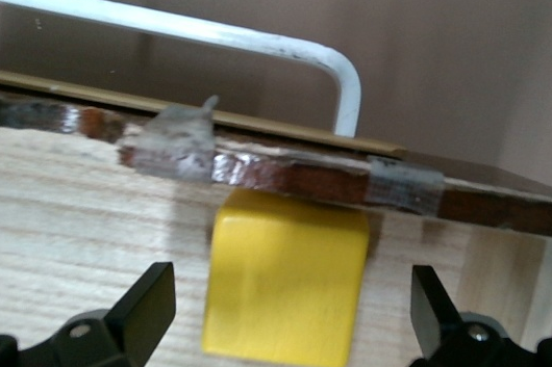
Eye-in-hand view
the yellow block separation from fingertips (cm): 3.8
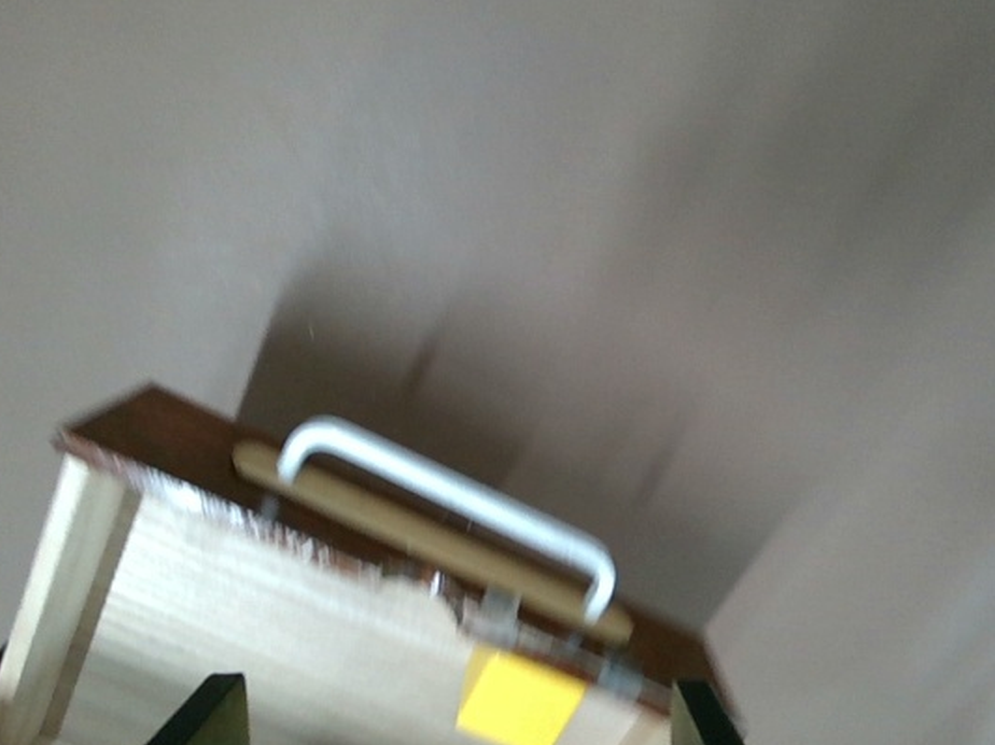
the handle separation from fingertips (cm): 17.8
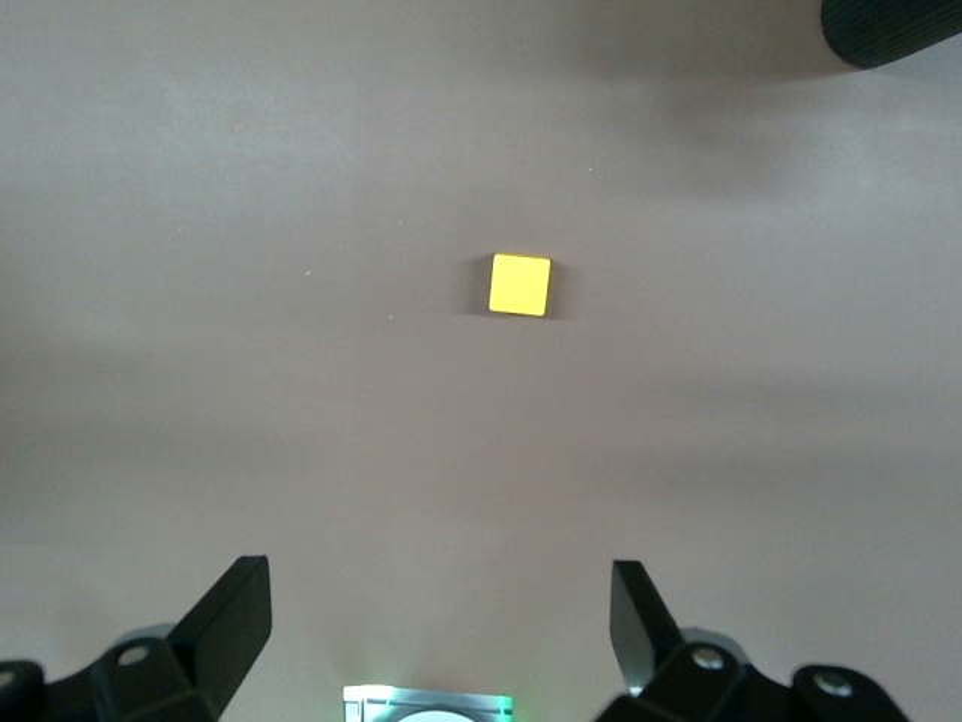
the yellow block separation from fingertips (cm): 37.1
